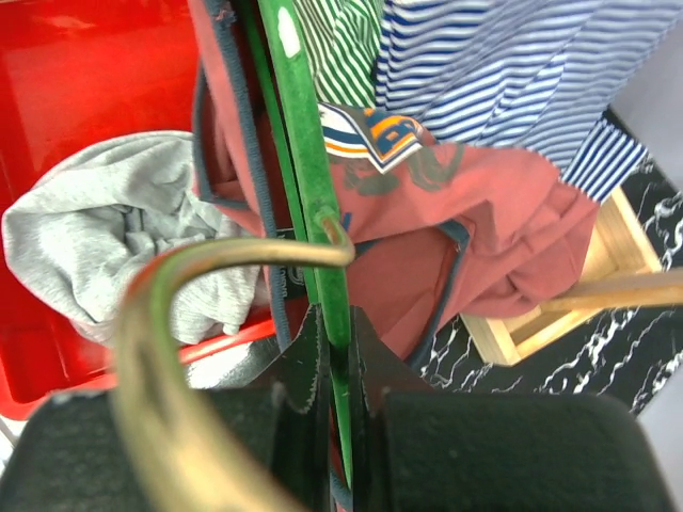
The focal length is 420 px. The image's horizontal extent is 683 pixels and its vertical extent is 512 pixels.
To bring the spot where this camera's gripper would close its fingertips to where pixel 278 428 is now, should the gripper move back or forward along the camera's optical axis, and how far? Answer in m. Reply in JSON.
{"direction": "back", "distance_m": 0.112}

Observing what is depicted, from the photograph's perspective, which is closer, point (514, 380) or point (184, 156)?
point (184, 156)

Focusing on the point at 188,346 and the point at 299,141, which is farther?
the point at 188,346

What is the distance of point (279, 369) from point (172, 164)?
343mm

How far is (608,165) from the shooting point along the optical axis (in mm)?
476

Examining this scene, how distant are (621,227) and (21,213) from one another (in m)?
0.62

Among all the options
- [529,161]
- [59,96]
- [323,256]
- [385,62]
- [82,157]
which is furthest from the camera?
[59,96]

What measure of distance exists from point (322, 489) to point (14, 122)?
512mm

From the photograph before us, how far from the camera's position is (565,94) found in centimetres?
39.0

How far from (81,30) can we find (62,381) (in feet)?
1.20

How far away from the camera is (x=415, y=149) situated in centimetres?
28.8

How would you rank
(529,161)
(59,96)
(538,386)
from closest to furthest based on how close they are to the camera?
(529,161), (59,96), (538,386)

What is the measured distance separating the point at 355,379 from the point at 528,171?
302mm

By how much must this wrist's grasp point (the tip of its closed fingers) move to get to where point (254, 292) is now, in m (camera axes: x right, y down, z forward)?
(-0.074, 0.008, 0.200)

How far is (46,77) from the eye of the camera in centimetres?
43.0

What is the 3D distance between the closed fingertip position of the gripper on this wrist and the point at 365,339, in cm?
4.4

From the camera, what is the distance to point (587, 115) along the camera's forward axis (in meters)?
0.43

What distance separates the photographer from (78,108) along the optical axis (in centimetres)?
43.2

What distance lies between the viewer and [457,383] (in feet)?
1.55

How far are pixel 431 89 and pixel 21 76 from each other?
0.42 meters

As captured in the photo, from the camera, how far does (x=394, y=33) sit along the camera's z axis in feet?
0.80

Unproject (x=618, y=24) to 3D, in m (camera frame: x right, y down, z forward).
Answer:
(0.234, -0.203, 0.354)

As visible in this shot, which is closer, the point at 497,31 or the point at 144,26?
the point at 497,31

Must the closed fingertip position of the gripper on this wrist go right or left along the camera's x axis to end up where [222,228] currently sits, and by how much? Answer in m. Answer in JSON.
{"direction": "left", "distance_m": 0.101}

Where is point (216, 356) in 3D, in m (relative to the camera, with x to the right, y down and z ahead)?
(-0.133, 0.099, 0.428)

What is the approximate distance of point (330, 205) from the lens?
95 millimetres

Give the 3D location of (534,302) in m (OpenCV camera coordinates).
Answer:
(0.196, 0.043, 0.432)
